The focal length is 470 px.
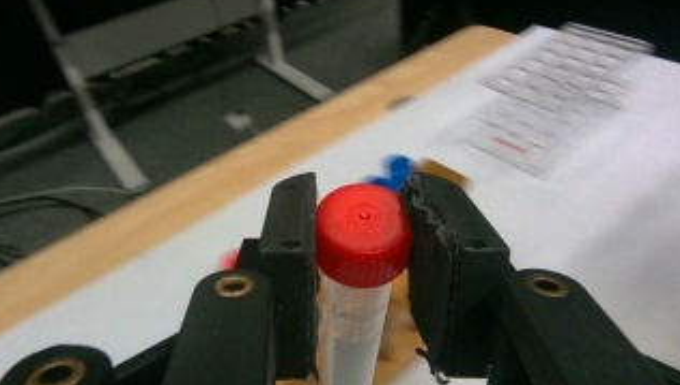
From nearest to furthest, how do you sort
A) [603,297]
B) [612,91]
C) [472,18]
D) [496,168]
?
[603,297], [496,168], [612,91], [472,18]

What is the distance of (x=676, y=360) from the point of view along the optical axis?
0.981ft

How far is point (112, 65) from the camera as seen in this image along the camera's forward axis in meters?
1.590

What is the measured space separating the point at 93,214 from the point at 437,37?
127.5 cm

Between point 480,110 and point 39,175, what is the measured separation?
1.589m

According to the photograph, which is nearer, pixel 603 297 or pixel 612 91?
pixel 603 297

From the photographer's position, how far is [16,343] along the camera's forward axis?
1.118 ft

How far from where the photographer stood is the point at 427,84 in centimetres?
61.4

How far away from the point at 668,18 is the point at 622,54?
0.636m

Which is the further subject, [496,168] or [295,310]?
[496,168]

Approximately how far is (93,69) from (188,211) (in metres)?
1.355

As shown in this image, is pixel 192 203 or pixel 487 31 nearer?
pixel 192 203

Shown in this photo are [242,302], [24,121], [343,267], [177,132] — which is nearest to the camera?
[242,302]

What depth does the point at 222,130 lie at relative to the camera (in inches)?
65.53

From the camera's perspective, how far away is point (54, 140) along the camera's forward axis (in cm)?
172.3

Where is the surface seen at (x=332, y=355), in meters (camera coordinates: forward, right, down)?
(0.126, -0.002, 0.044)

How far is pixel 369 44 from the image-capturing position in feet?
6.847

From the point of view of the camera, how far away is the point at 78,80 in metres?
1.483

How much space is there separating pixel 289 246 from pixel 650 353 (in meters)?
0.320

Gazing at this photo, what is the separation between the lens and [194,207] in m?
0.471

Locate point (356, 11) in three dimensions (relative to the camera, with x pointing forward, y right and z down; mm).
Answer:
(2386, 79, -916)

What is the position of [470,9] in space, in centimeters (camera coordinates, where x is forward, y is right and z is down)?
(150.3, 41.0, -57.9)

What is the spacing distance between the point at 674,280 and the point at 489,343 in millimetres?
342
